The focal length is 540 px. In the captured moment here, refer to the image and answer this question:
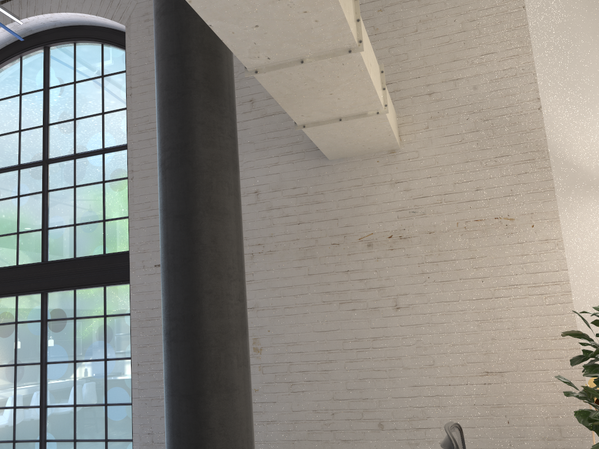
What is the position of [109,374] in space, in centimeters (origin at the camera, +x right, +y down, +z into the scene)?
(-183, 145, 522)

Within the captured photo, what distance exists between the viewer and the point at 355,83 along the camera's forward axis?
10.3ft

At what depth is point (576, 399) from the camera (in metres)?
3.74

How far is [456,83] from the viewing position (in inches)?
171

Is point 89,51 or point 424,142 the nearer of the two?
point 424,142

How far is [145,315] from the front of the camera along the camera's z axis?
4837mm

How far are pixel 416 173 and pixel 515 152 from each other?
748 millimetres

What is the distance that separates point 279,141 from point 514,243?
2082 mm

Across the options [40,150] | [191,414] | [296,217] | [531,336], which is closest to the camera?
[191,414]

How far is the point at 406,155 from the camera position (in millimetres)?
4366

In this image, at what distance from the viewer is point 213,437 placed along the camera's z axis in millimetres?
3017

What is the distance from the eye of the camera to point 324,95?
3258mm

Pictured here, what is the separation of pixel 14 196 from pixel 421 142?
4366 millimetres

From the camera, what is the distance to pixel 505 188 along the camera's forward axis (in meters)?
4.10

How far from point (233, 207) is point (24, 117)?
3914 mm

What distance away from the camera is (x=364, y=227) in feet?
14.4

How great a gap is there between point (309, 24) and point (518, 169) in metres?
2.32

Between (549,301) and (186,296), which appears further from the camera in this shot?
(549,301)

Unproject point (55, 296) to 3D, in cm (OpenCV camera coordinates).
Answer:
(-250, 74, 554)

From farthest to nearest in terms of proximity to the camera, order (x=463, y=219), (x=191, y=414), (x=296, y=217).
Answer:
(x=296, y=217), (x=463, y=219), (x=191, y=414)

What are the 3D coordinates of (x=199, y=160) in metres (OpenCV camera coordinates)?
(-0.61, -0.39, 3.32)

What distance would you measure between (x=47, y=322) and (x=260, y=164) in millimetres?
2810

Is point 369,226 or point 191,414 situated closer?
point 191,414
